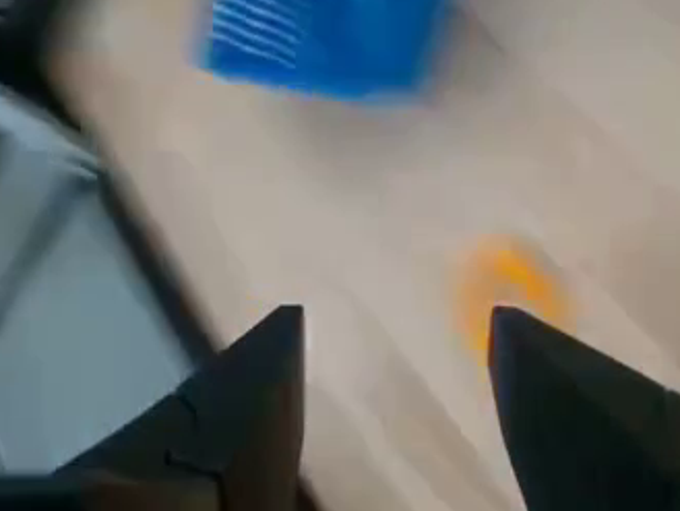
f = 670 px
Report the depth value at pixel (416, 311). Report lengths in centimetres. Around 32.1 cm.
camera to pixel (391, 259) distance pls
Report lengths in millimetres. It's 330 mm away.
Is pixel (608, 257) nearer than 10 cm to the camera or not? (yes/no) no
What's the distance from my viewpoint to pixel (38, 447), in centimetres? 49.2 cm from the camera.
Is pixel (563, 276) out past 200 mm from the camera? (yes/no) yes
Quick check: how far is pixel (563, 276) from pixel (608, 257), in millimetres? Looks like 20 mm.
